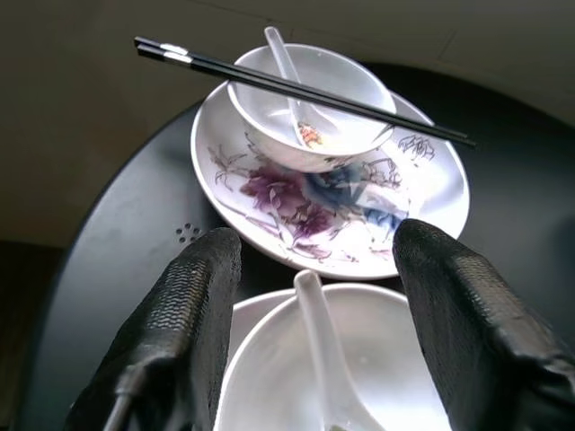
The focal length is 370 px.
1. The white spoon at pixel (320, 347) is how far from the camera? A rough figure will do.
Approximately 18 cm
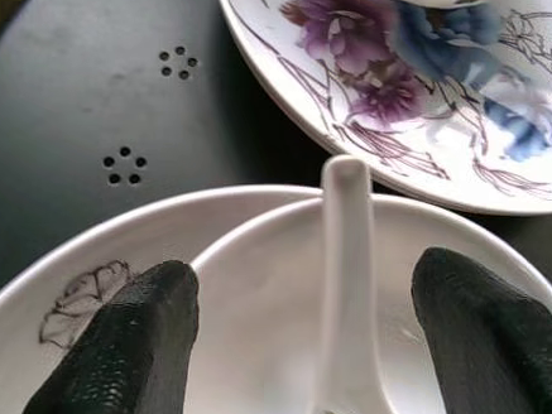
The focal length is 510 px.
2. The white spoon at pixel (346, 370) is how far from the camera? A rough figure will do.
Approximately 15 cm
